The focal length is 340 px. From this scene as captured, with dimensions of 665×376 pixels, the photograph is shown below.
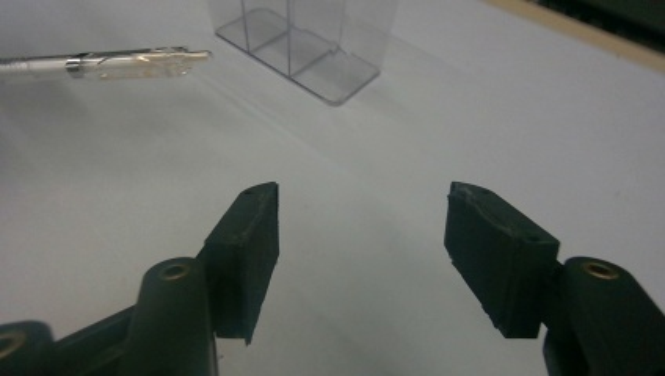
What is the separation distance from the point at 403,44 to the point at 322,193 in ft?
0.55

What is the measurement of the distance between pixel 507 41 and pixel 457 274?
0.24 meters

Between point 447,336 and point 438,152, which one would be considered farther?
point 438,152

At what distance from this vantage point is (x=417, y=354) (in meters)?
0.15

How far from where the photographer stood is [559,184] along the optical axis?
0.688 feet

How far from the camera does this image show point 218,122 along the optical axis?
215mm

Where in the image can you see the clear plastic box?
[309,43]

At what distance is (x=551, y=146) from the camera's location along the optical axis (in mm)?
228

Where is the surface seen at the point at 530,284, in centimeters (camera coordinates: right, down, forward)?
(4.0, 2.0, 6.9)

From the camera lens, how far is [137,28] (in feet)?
0.88

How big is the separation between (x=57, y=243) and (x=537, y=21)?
46.1 cm

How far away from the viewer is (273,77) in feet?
0.81

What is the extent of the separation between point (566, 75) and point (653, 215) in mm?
132

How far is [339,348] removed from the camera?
14.5 cm

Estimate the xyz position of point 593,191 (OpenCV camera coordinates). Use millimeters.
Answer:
(162, 3, 209)

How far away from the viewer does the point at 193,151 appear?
0.20 metres

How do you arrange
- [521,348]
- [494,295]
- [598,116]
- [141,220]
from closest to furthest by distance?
[494,295]
[521,348]
[141,220]
[598,116]

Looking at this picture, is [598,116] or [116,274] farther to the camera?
[598,116]
